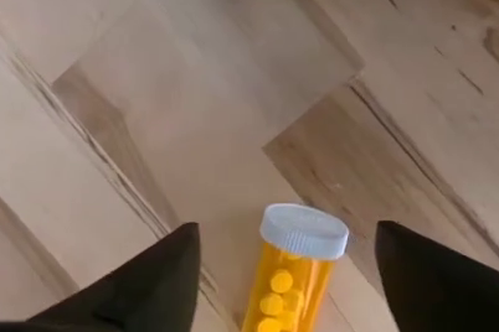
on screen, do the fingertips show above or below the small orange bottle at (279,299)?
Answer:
above
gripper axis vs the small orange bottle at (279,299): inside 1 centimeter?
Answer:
no
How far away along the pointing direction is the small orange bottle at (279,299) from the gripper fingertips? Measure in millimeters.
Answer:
10 millimeters
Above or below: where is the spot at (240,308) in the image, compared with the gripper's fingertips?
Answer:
below
